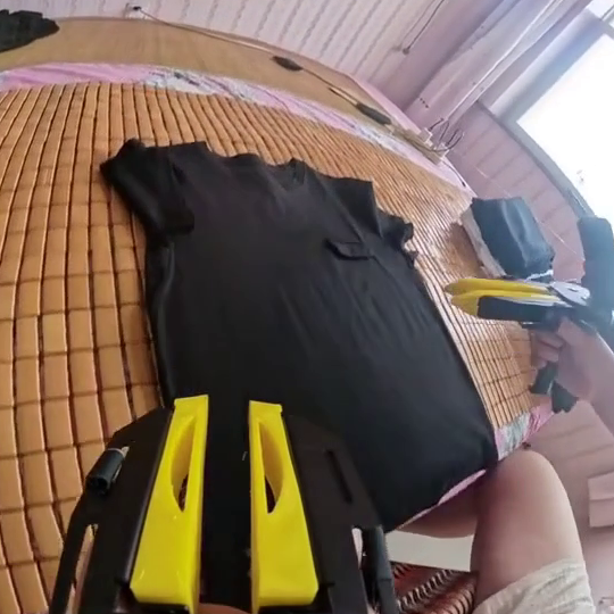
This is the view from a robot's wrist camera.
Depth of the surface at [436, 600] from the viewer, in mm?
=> 300 millimeters
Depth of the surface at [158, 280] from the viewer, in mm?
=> 291 millimeters
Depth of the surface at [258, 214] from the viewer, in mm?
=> 441 millimeters
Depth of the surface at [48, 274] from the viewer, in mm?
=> 240 millimeters
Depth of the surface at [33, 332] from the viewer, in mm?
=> 205 millimeters
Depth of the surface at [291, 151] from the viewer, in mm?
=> 628 millimeters
